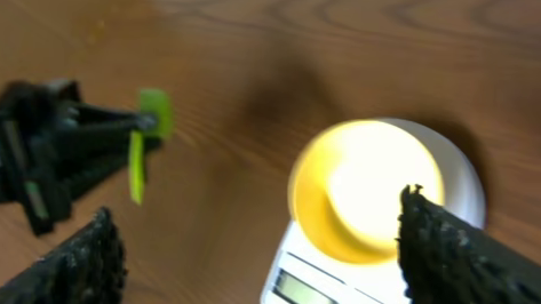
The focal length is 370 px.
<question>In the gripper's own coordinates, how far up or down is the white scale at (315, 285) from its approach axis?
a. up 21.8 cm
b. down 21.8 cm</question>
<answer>b</answer>
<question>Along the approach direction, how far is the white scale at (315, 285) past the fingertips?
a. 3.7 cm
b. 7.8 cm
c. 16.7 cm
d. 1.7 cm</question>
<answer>c</answer>
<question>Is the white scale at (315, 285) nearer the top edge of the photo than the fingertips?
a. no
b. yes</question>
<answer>a</answer>
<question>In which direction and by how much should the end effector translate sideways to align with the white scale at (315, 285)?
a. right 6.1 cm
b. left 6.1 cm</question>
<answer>a</answer>
